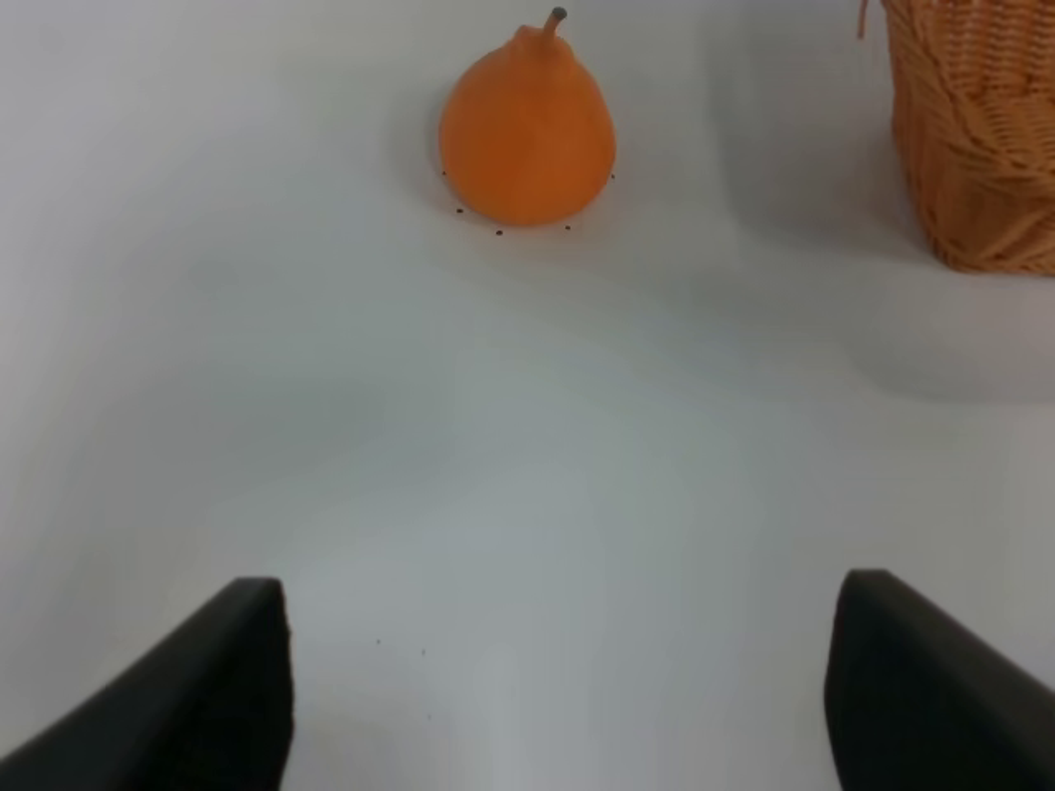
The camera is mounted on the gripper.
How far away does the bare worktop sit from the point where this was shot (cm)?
Roughly 42.4 centimeters

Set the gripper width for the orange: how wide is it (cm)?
Roughly 8.3 centimeters

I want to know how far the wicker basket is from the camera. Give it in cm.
Roughly 36.9 centimeters

